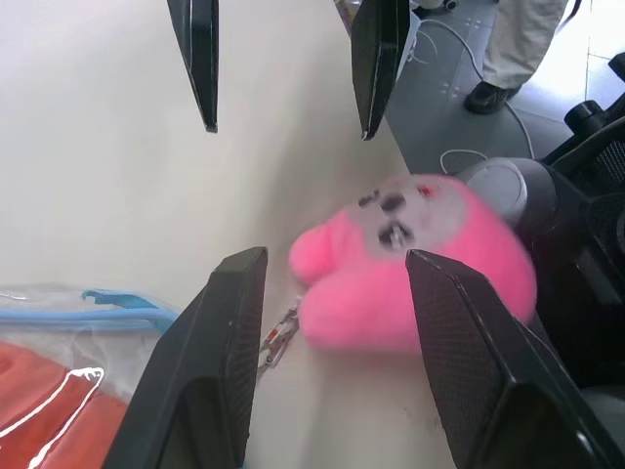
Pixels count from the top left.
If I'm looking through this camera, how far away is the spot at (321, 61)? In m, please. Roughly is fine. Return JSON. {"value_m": 0.28}
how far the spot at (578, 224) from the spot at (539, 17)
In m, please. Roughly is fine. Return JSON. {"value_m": 0.96}
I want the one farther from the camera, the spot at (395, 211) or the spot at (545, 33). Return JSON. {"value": "spot at (545, 33)"}
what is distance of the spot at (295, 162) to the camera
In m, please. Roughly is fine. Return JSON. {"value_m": 0.23}
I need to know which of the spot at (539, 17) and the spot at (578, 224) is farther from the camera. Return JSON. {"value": "spot at (539, 17)"}
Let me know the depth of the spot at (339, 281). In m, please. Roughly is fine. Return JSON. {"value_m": 0.17}
